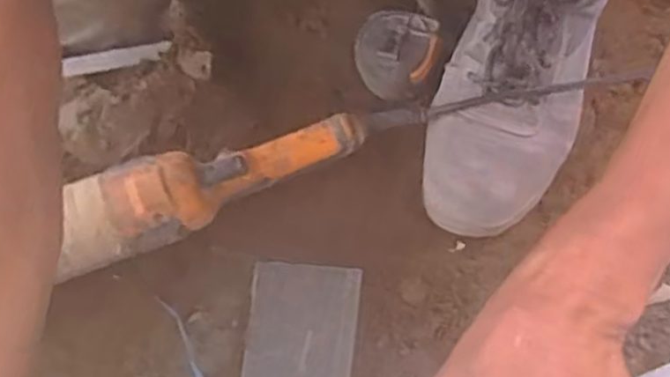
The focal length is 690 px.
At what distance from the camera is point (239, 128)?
1.996 feet

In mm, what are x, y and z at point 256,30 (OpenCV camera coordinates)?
(-65, -137, 637)

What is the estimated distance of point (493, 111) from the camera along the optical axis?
532 mm

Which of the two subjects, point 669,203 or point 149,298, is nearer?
point 669,203

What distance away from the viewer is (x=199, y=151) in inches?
23.64

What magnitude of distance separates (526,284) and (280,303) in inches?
11.32

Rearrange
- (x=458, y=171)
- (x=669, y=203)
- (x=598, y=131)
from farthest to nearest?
1. (x=598, y=131)
2. (x=458, y=171)
3. (x=669, y=203)

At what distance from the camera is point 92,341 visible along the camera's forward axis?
56.3 centimetres

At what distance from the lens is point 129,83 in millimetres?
626

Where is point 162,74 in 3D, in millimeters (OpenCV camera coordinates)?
(-142, -94, 623)

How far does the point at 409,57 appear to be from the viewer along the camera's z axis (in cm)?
58.9

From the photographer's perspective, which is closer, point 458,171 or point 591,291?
point 591,291

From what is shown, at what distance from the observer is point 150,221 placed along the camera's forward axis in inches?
20.94

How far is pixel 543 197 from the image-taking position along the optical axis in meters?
0.571

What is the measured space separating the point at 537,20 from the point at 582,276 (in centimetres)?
27.0

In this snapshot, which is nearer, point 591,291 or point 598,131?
point 591,291

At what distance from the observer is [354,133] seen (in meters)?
0.556

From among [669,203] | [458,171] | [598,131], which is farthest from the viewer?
[598,131]

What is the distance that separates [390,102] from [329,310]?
0.646ft

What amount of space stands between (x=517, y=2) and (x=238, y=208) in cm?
27.4

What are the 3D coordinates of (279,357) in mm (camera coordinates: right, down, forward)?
(-42, 131, 540)

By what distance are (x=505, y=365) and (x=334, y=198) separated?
0.316m

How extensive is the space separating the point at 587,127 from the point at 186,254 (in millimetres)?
357
